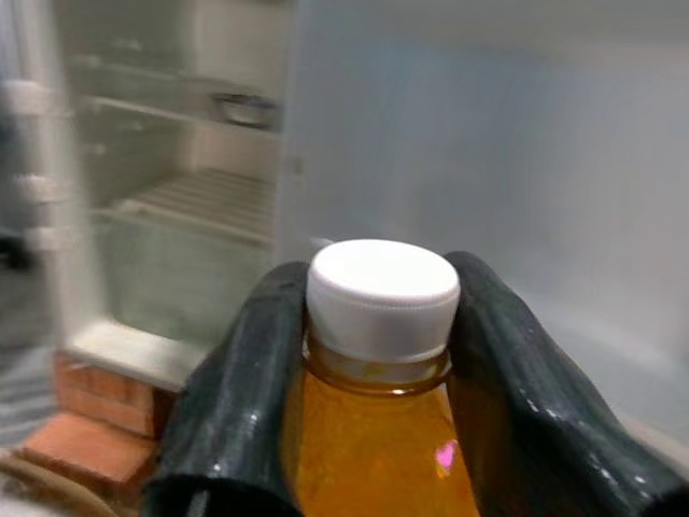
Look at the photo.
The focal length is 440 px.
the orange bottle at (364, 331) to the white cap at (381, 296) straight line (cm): 0.7
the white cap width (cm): 2.6
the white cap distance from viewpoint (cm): 7.0
